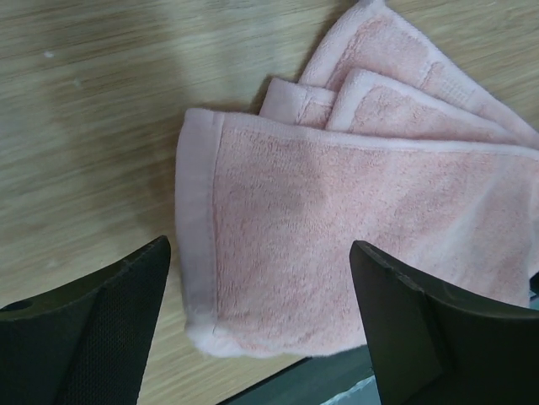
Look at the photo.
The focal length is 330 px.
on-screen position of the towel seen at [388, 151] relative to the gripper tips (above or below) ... above
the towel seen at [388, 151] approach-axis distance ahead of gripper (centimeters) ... 5.1
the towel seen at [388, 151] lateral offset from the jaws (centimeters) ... right 6.6
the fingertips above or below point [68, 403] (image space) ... above
